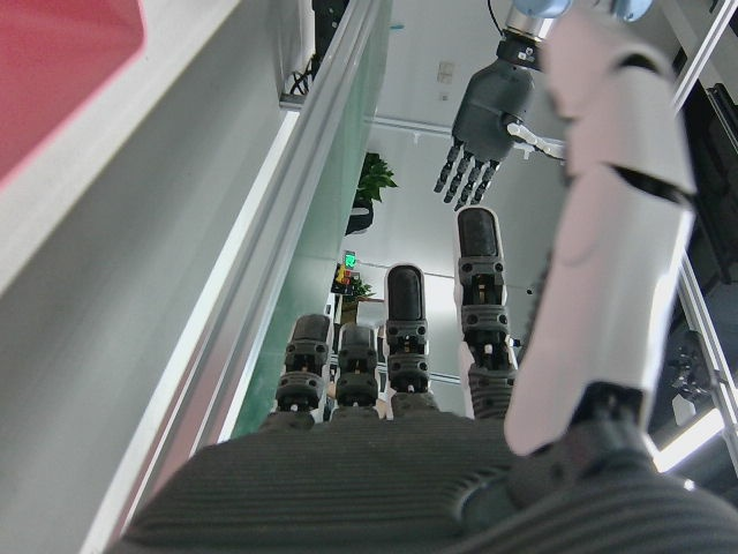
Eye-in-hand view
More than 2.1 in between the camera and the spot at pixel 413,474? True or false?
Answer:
True.
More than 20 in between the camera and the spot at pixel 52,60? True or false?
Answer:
False.
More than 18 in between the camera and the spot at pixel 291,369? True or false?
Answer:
False.
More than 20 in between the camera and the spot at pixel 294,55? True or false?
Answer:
True.
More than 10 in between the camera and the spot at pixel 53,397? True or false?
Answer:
True.
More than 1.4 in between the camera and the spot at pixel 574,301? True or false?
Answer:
True.
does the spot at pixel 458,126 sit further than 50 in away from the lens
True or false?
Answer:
False.
